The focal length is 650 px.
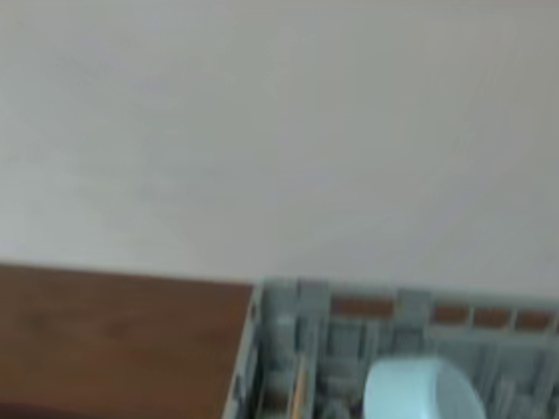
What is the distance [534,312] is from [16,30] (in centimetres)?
58.6

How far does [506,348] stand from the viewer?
2.003 ft

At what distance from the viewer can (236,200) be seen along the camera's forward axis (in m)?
0.73

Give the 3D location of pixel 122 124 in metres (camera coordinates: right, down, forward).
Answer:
(-0.169, -0.091, 0.705)

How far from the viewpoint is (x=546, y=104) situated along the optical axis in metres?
0.65

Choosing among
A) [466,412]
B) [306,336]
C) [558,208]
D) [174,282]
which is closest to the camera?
[466,412]

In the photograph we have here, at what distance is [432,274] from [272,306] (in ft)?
0.73

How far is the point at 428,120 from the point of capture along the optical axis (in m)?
0.67

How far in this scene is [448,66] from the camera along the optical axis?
643 millimetres

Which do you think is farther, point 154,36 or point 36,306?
point 36,306

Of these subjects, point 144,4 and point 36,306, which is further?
point 36,306

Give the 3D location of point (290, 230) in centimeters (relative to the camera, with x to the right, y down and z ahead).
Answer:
(1.2, 2.5, 73.9)

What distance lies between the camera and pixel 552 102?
2.121ft

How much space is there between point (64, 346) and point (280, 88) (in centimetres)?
35.1

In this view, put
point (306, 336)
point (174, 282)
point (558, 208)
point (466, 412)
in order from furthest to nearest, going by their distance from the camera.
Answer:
point (174, 282)
point (558, 208)
point (306, 336)
point (466, 412)

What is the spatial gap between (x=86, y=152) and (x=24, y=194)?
10.0 cm

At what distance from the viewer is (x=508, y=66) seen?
63.7 cm

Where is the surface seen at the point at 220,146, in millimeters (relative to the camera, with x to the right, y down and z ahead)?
(-63, -67, 704)

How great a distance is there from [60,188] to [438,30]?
1.461 feet

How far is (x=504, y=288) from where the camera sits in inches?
29.19

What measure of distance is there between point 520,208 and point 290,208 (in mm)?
247

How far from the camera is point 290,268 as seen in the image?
29.93 inches

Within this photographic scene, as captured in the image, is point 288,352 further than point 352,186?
No
